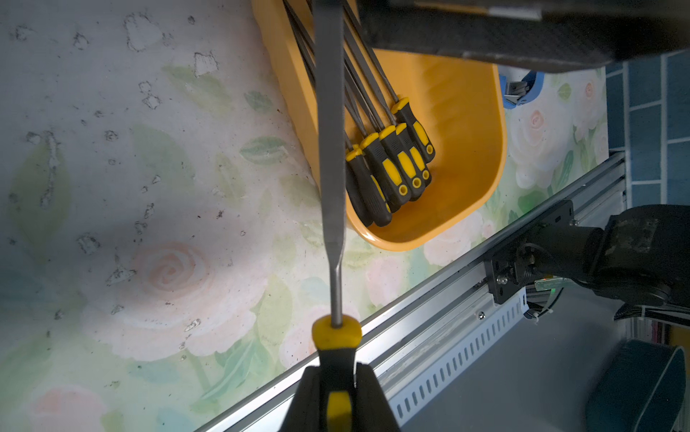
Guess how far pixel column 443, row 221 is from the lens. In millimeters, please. 185 millimeters from the camera.
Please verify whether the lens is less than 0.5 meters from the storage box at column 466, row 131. Yes.
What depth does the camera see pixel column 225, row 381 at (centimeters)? Its depth is about 18.6 centimeters.
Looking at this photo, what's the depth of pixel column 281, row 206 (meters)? 0.192 meters or so.
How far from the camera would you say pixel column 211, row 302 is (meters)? Its depth is about 0.176 meters.
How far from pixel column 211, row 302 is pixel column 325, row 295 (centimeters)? My estimate is 9.0 centimeters.
